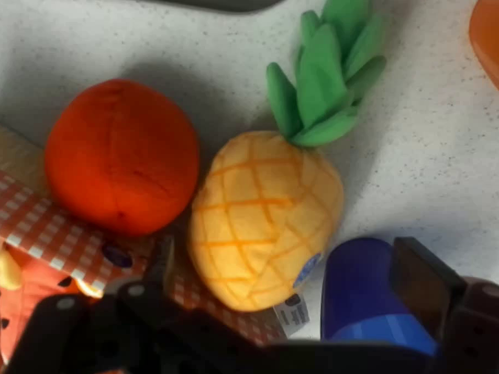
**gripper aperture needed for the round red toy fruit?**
7.7 cm

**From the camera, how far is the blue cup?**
22.2 cm

